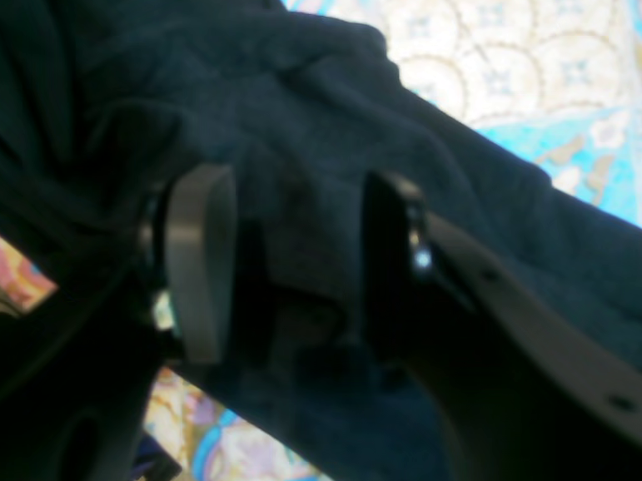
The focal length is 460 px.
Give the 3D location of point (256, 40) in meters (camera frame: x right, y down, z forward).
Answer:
(-0.024, -0.074, 0.164)

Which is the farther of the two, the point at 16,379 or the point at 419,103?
the point at 419,103

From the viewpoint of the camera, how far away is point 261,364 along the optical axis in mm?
161

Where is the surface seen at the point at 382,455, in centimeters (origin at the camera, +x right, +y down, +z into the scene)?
(2.2, 7.7, 16.7)

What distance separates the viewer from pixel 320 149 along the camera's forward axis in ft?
0.529

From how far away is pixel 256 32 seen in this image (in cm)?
16.4

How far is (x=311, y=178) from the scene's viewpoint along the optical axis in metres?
0.158

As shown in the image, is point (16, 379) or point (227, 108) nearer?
point (16, 379)

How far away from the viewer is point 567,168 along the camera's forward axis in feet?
0.589

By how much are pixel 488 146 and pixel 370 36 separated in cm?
6.3

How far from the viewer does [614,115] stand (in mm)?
179

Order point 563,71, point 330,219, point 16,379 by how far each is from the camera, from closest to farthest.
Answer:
point 16,379 → point 330,219 → point 563,71

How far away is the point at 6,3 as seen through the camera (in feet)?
0.567

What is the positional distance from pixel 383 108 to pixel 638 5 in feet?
0.362

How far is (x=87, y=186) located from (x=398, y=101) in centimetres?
12.0

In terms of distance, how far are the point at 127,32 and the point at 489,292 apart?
0.522ft

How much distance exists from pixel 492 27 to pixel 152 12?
0.133 m

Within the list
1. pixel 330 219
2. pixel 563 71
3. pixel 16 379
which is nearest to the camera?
pixel 16 379

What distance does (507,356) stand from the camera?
0.215ft

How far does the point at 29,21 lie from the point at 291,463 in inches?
7.87

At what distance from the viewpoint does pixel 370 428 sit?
166 mm

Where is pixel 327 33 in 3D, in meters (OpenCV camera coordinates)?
(0.002, -0.075, 0.165)

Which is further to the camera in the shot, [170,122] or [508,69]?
[508,69]
